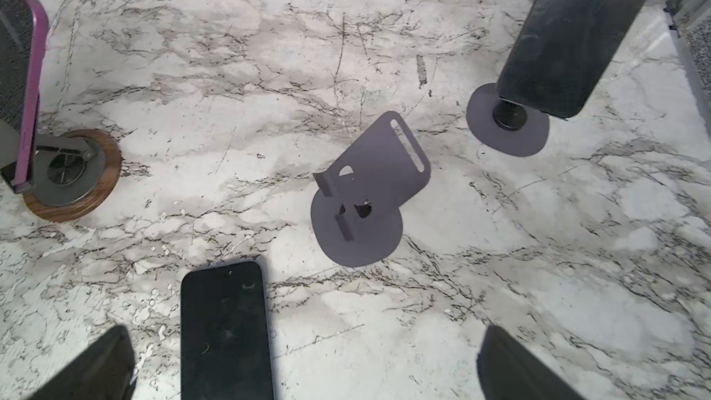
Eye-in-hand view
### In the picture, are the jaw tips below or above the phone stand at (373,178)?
In the picture, the jaw tips are below the phone stand at (373,178).

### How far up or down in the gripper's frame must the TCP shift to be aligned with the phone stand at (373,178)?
In gripper coordinates, the vertical correction needed to align with the phone stand at (373,178) is 5.0cm down.

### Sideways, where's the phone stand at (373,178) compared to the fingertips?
I need to move sideways to line up with the phone stand at (373,178), and the move is 4.6cm right.

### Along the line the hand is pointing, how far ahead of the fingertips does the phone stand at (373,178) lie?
The forward offset of the phone stand at (373,178) from the gripper's fingertips along the gripper's pointing direction is 16.7cm.

